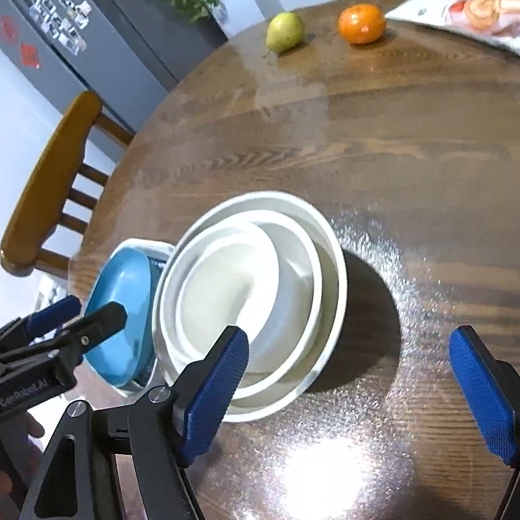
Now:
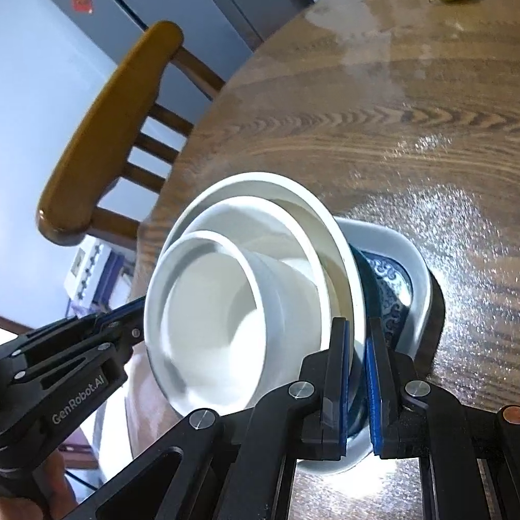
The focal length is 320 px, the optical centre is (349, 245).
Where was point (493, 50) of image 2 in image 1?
[290, 94]
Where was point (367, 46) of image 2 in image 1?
[212, 107]
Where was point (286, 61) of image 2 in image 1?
[165, 124]
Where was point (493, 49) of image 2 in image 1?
[290, 94]
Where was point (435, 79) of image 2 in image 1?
[240, 130]
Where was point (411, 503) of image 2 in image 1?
hidden
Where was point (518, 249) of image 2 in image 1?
hidden
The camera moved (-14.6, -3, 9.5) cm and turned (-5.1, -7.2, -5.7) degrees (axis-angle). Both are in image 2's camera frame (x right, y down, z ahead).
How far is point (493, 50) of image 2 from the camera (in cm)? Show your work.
Same point in image 1: (290, 94)
Lens distortion: too large to triangulate
Estimated depth ≈ 24.2 cm
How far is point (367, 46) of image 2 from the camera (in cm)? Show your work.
Same point in image 1: (212, 107)
Lens distortion: too large to triangulate
Estimated depth ≈ 31.0 cm
